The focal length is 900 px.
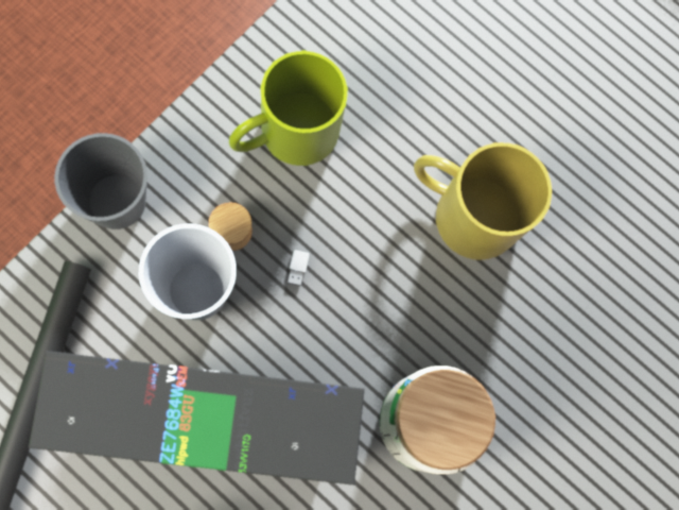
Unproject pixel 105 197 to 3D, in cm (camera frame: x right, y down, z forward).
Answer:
(-21.6, -5.3, 83.3)

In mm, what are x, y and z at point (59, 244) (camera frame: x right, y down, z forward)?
(-256, -9, 825)

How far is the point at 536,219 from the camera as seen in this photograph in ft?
2.533

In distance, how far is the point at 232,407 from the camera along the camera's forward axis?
50.0 cm

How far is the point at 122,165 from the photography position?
816mm

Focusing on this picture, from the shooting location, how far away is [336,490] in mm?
798

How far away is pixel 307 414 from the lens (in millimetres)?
502

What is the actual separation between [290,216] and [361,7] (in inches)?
8.85

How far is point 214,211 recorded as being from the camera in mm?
810

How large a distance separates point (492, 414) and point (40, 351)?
0.387 meters

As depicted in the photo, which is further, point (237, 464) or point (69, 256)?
point (69, 256)

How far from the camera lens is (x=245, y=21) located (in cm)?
177.9

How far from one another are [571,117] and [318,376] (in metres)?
0.354

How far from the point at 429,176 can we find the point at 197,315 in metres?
0.253

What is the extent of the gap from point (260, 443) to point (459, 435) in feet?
0.872

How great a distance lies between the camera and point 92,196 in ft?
2.732

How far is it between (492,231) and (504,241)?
1.15 inches

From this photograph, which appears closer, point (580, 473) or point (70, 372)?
point (70, 372)

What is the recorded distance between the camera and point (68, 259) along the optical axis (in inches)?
32.39

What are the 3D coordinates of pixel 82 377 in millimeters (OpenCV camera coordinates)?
(-142, 68, 497)
